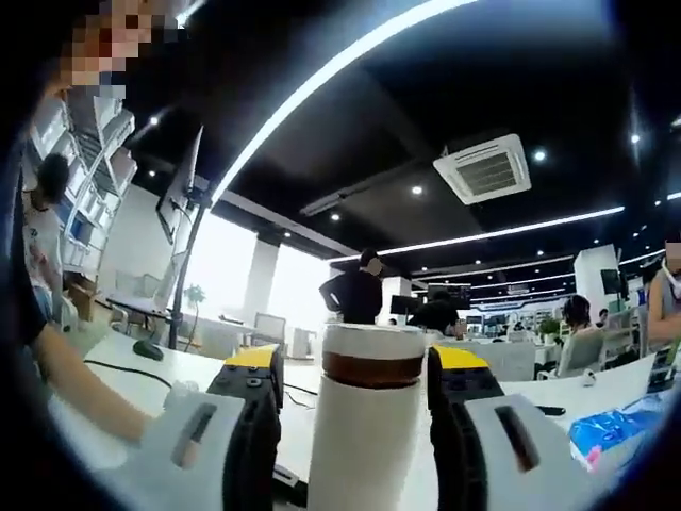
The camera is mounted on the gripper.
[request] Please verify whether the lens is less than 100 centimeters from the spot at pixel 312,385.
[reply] yes
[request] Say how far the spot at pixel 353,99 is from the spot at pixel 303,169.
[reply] Roughly 1403 millimeters.
